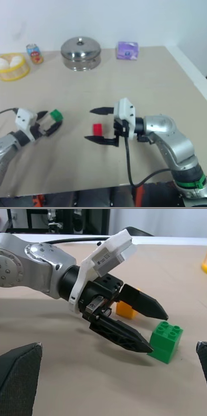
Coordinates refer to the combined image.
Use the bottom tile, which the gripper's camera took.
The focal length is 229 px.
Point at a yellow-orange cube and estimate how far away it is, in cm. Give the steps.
Location: (126, 310)
Edge pixels: (116, 306), (135, 316)
Size in pixels = √((135 - 116)² + (316 - 306)²) = 21 px
Physical size ≈ 3.4 cm
Distance = focal length · physical size / size in pixels = 229 · 3.4 / 21 = 37.1 cm
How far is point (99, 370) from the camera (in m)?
0.263
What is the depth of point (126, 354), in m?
0.290
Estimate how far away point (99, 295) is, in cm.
27.2
